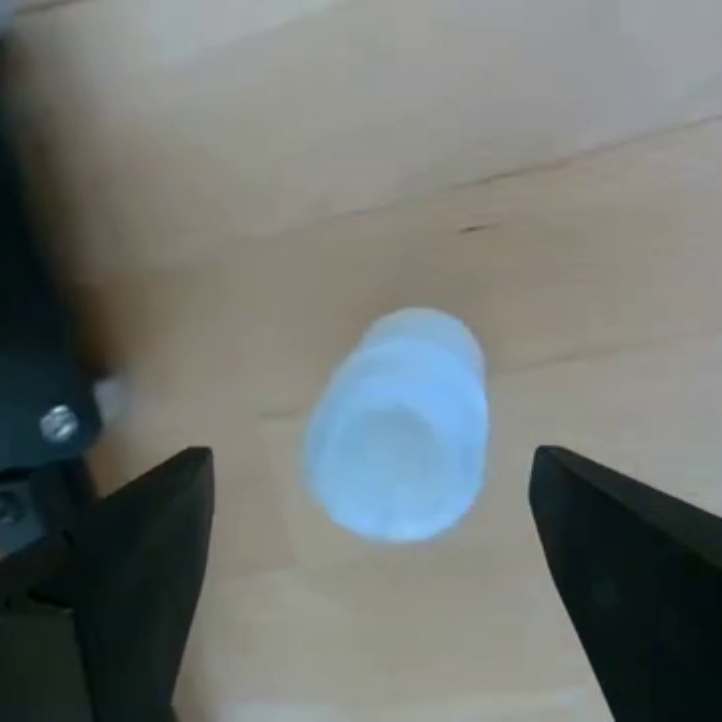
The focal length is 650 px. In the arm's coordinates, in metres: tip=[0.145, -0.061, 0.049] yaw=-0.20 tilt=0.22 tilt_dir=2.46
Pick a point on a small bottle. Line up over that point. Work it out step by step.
Small bottle: pixel (400, 428)
Where the gripper would land: (366, 472)
Gap right in the picture ≈ 0.006 m
Gap up in the picture ≈ 0.007 m
Picture right, in the arm's axes = (cos(yaw), sin(yaw)) = (cos(-0.20), sin(-0.20)) = (0.980, -0.199)
Picture up, in the arm's axes = (-sin(yaw), cos(yaw)) = (0.199, 0.980)
Move = gap right × picture right + gap up × picture up = 0.006 × (0.980, -0.199) + 0.007 × (0.199, 0.980) = (0.007, 0.006) m
Goal = tip + move = (0.145, -0.061) + (0.007, 0.006) = (0.152, -0.055) m
Distance to move = √(0.007² + 0.006²) = 0.009 m
Lined up already (within 0.02 m)? 0.009 < 0.02, so yes
